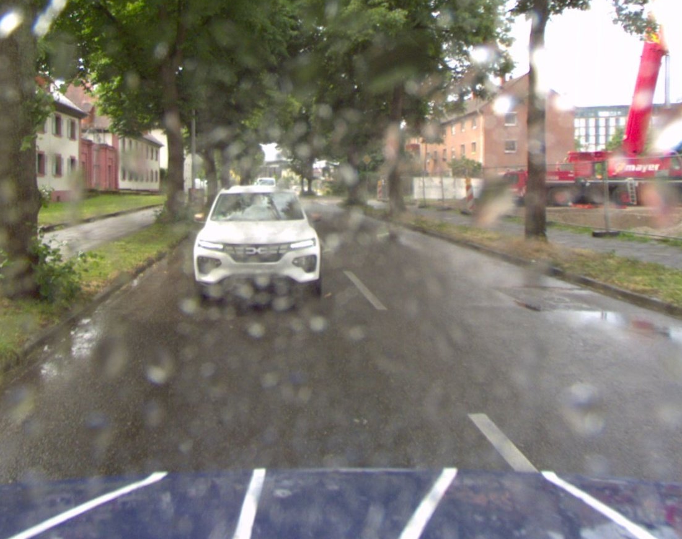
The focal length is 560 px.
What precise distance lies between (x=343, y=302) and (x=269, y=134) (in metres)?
56.5

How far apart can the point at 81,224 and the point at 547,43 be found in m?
14.6

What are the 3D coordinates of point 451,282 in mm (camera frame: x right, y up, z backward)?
(1710, -164, -9835)

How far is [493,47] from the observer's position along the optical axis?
75.9ft

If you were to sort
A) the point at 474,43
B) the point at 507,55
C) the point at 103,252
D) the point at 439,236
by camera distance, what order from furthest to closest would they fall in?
the point at 507,55 > the point at 474,43 > the point at 439,236 > the point at 103,252

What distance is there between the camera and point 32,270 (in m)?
6.06

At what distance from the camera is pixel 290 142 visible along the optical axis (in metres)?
75.5

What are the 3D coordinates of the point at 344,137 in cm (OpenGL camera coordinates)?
(-3, 812, -3431)

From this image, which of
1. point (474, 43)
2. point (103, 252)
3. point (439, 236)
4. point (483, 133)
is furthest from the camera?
point (483, 133)

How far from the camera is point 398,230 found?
64.9ft

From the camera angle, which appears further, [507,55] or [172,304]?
[507,55]

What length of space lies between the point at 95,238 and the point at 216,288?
31.6ft

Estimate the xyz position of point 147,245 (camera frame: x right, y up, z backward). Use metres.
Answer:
(-4.85, 0.56, -13.40)

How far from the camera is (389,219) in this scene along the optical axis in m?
23.7

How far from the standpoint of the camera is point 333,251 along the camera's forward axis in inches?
528

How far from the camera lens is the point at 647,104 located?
138 ft

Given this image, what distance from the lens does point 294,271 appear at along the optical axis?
706 centimetres

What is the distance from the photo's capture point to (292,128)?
67.8 metres

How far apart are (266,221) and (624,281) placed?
5.54 meters

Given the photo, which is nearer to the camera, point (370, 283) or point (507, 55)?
point (370, 283)

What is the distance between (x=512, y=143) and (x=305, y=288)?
2409 inches

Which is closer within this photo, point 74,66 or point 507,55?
point 74,66

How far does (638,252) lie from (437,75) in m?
14.2
